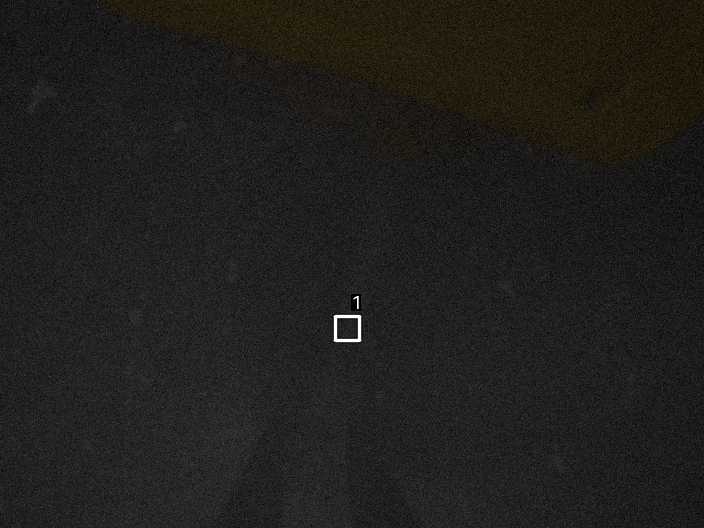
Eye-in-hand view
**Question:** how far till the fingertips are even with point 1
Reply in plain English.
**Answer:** Approximately 1.4 cm.

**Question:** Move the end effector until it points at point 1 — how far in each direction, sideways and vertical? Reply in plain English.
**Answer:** Go 0.6 cm right and 2.6 cm up.

